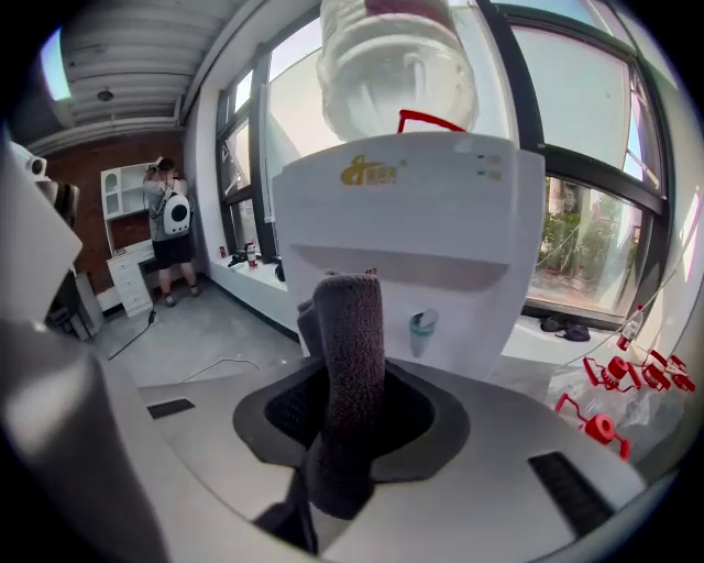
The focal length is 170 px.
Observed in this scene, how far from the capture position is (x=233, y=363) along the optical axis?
84.5 centimetres

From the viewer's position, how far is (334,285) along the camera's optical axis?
7.7 cm

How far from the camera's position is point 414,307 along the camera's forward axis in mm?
177

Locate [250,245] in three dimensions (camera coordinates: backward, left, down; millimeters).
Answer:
(-1196, 821, -256)

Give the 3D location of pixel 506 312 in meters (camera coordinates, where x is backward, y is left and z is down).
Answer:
(-0.130, -0.153, 0.035)

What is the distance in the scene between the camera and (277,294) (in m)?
0.996

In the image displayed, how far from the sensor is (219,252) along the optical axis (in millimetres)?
1782

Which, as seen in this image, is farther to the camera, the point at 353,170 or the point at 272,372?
the point at 353,170

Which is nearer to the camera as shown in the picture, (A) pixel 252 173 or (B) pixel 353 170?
(B) pixel 353 170

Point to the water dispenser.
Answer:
(407, 219)

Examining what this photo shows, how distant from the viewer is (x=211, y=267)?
5.659 feet

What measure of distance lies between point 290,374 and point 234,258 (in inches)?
70.67

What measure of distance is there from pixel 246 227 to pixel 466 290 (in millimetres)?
2072

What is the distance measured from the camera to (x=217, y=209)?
1654mm

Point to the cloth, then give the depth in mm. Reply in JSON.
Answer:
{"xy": [350, 362], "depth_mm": 74}

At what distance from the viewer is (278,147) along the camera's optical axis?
103.3 centimetres

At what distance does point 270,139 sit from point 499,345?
68.13 inches

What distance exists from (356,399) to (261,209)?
1.576 metres

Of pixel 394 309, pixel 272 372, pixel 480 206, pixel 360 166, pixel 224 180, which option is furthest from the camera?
pixel 224 180
